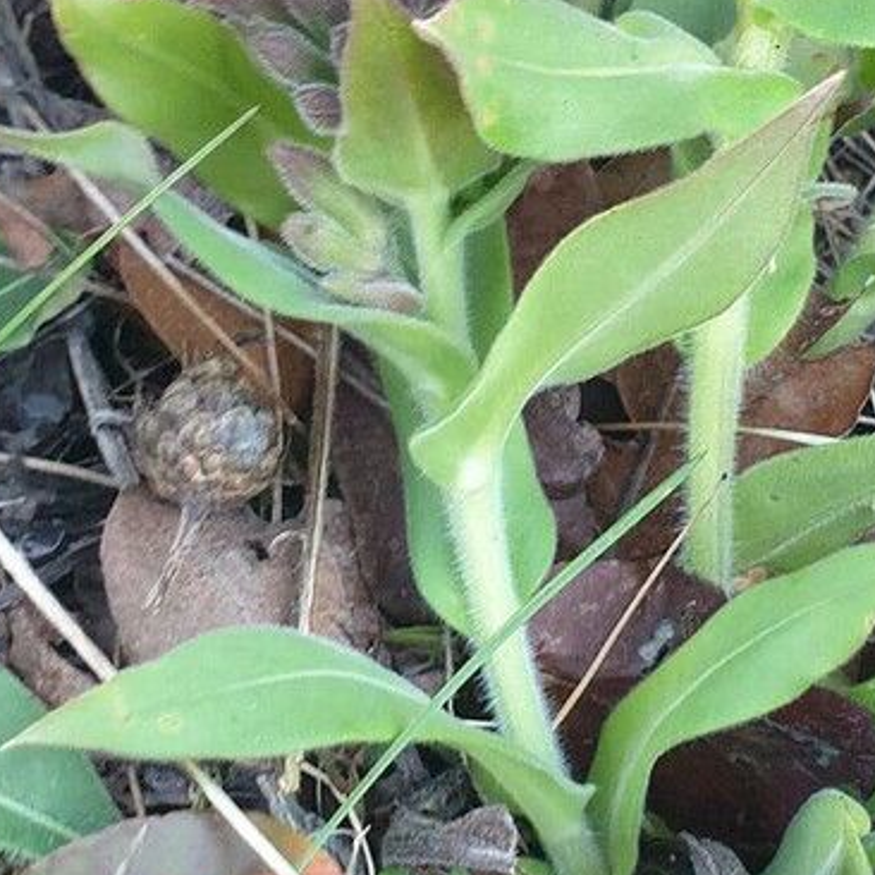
(1) Distance of the green stem at (737, 321) from the lens? Answer in millimeters. Roughly is fine.
Solution: About 299 millimetres.
(2) Out of the surface at (718, 787) and the surface at (751, 192), which is closer in?
Solution: The surface at (751, 192).
(3) What distance separates the green leaf at (283, 713) from the camera? Answer in millimeters. Roughly is fine.
Solution: About 266 millimetres.
(4) how far is the green stem at (737, 321) from the surface at (785, 629) in real life
Answer in millimeters. Roughly is fine.
Solution: About 37 millimetres.
(5) Looking at this photo, what's the depth of the surface at (785, 629)? Answer in millimeters. Roughly is fine.
Solution: About 278 millimetres.
(6) What's the camera's distance to the surface at (842, 3)? Answer in millimeters. Roughly is fine.
Solution: About 278 millimetres.
